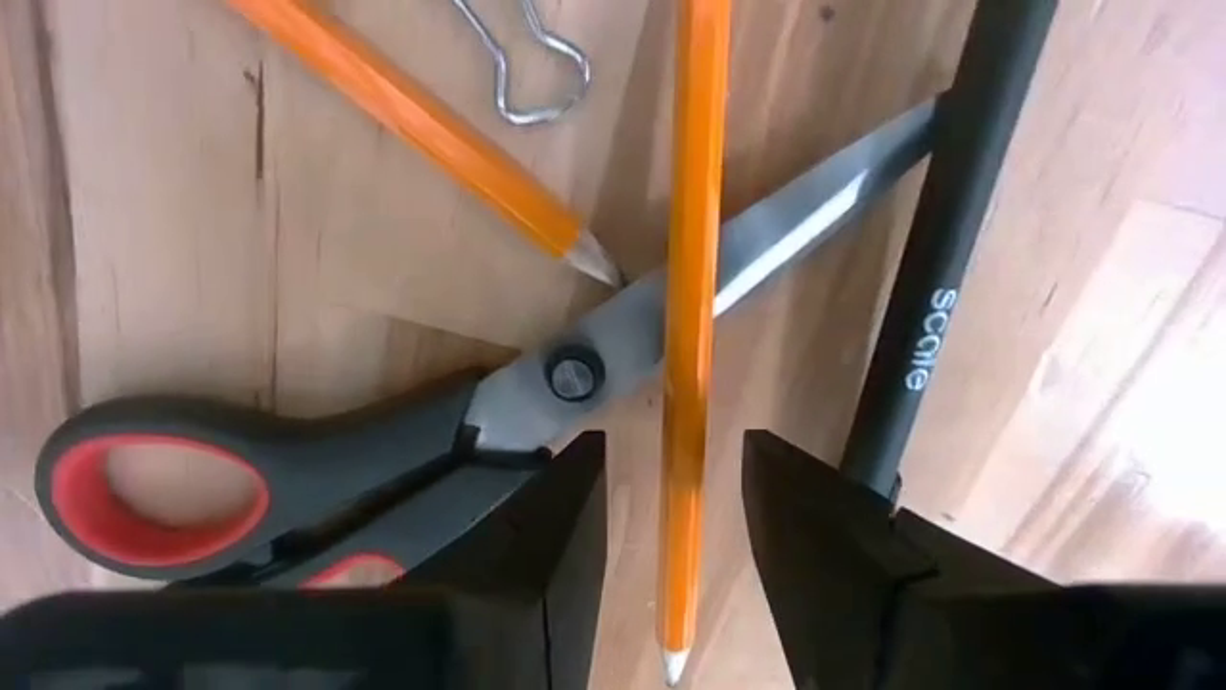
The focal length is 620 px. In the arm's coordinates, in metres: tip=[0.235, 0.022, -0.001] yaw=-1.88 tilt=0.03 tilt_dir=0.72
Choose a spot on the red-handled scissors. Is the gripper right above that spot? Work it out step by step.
Red-handled scissors: at (290, 487)
Spot straight below the gripper: (685, 453)
Error right in the image ≈ -0.075 m
Error up in the image ≈ -0.011 m
Image right, in the arm's axes = (cos(yaw), sin(yaw)) = (cos(-1.88), sin(-1.88)) = (-0.304, -0.953)
Image up, in the arm's axes = (-sin(yaw), cos(yaw)) = (0.953, -0.304)
Move = error right × image right + error up × image up = -0.075 × (-0.304, -0.953) + (-0.011) × (0.953, -0.304) = (0.012, 0.075) m
Goal = tip + move = (0.235, 0.022) + (0.012, 0.075) = (0.247, 0.097) m
Length of the move = √(0.012² + 0.075²) = 0.076 m
Lined up (within 0.02 m)? 0.076 ≥ 0.02, so no
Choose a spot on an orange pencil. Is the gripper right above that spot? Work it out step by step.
Orange pencil: at (688, 288)
Spot straight below the gripper: (685, 453)
Error right in the image ≈ -0.002 m
Error up in the image ≈ 0.031 m
Image right, in the arm's axes = (cos(yaw), sin(yaw)) = (cos(-1.88), sin(-1.88)) = (-0.304, -0.953)
Image up, in the arm's axes = (-sin(yaw), cos(yaw)) = (0.953, -0.304)
Move = error right × image right + error up × image up = -0.002 × (-0.304, -0.953) + 0.031 × (0.953, -0.304) = (0.030, -0.008) m
Goal = tip + move = (0.235, 0.022) + (0.030, -0.008) = (0.265, 0.014) m
Length of the move = √(0.030² + (-0.008)²) = 0.031 m
Lined up (within 0.02 m)? 0.031 ≥ 0.02, so no
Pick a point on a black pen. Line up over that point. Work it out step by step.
Black pen: at (949, 271)
Spot straight below the gripper: (685, 453)
Error right in the image ≈ 0.041 m
Error up in the image ≈ 0.033 m
Image right, in the arm's axes = (cos(yaw), sin(yaw)) = (cos(-1.88), sin(-1.88)) = (-0.304, -0.953)
Image up, in the arm's axes = (-sin(yaw), cos(yaw)) = (0.953, -0.304)
Move = error right × image right + error up × image up = 0.041 × (-0.304, -0.953) + 0.033 × (0.953, -0.304) = (0.019, -0.049) m
Goal = tip + move = (0.235, 0.022) + (0.019, -0.049) = (0.254, -0.027) m
Length of the move = √(0.019² + (-0.049)²) = 0.053 m
Lined up before moving (within 0.02 m)? 0.053 ≥ 0.02, so no
